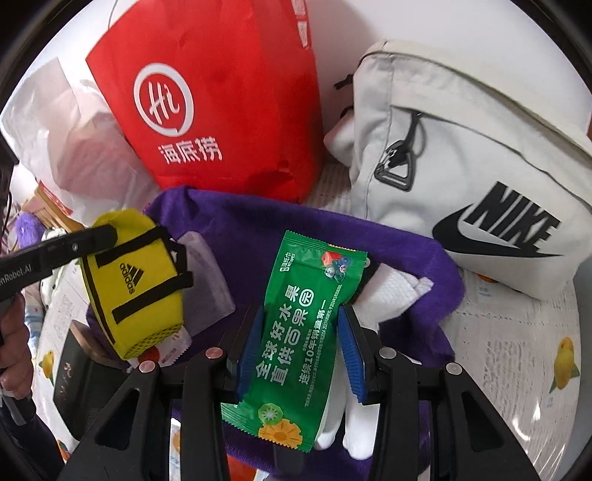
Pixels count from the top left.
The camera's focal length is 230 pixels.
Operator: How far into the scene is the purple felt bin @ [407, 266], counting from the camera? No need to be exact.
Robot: 18 cm
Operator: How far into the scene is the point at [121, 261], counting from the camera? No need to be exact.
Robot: 13 cm
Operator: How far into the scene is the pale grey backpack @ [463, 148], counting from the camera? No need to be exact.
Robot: 12 cm
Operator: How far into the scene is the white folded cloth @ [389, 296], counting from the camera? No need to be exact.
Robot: 14 cm
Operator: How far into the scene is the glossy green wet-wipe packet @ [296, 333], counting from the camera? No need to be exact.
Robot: 12 cm
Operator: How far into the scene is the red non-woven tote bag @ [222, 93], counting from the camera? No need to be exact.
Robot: 14 cm
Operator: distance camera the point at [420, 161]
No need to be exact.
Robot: 15 cm
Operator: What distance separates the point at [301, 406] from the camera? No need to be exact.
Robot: 10 cm
